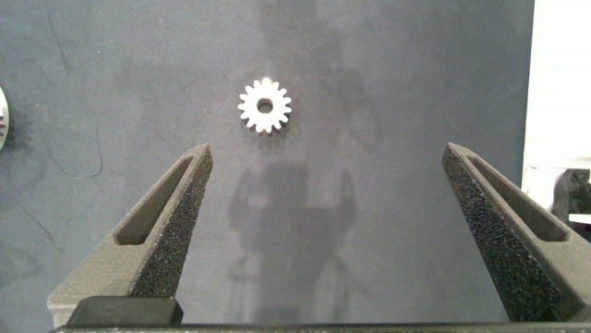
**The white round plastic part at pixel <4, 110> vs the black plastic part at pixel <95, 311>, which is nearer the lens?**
The black plastic part.

